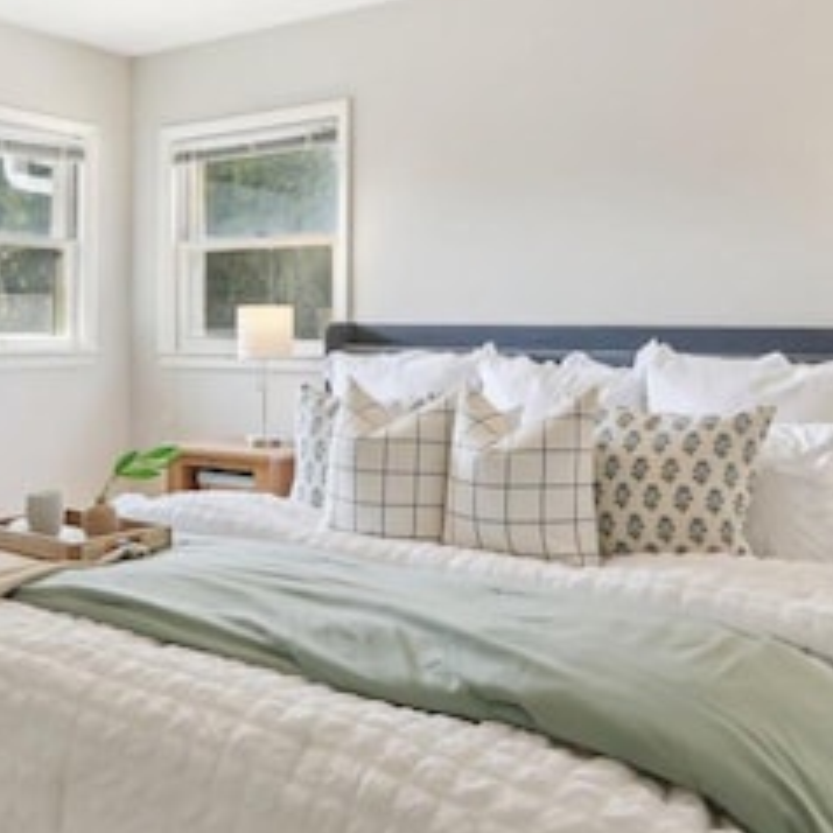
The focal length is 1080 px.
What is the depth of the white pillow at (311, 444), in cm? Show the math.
Opposite edges: (319, 380), (304, 504)
Physical size: about 38.9 cm
Size in the image = sqrt((319 - 304)^2 + (504 - 380)^2) = 125 px
Distance from the camera = focal length * physical size / size in the image = 1080 * 38.9 / 125 = 336.1 cm
